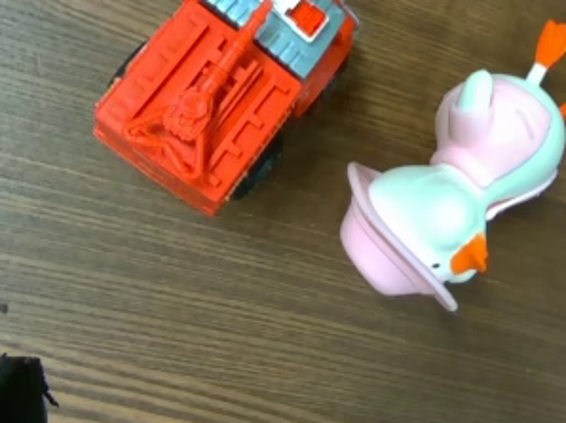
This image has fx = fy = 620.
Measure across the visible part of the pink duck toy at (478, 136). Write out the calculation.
Physical size ~ 12.7 cm
Edge pixels: (369, 281), (562, 25)
Size in pixels = sqrt((562 - 369)**2 + (281 - 25)**2) = 321 px
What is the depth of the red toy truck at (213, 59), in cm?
18.4
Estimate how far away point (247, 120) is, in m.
0.184
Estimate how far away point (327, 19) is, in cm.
19.1
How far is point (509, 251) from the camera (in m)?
0.280
